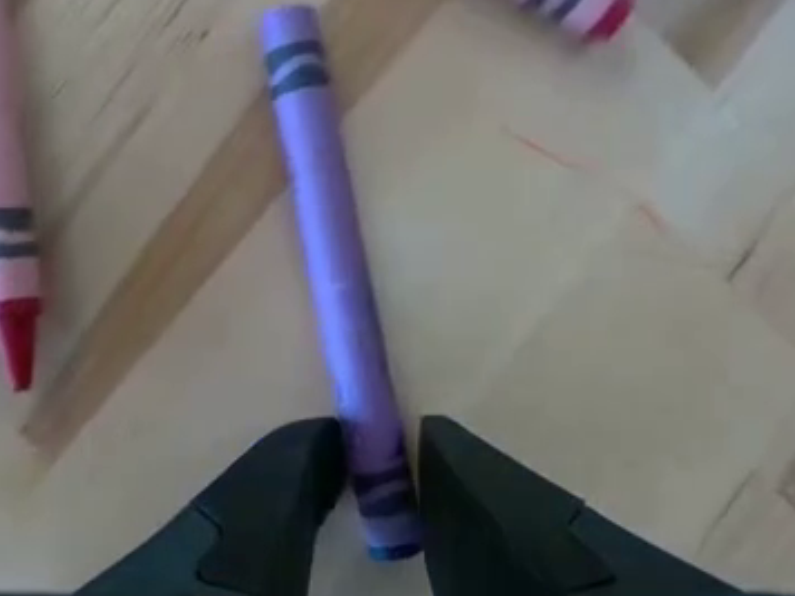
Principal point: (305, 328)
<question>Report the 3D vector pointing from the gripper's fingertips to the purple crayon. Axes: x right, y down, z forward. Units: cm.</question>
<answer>(-0.5, -2.4, -0.9)</answer>
